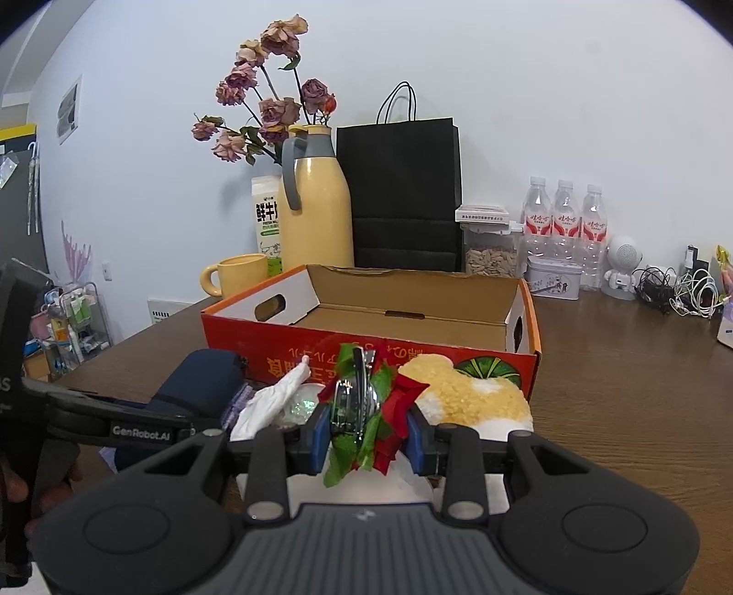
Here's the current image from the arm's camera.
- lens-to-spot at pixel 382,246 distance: 68.2 centimetres
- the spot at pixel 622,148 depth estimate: 49.8 centimetres
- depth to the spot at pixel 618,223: 56.6 centimetres
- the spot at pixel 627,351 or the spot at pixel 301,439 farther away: the spot at pixel 627,351
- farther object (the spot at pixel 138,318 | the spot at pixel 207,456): the spot at pixel 138,318
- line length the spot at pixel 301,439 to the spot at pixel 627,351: 45.7 centimetres
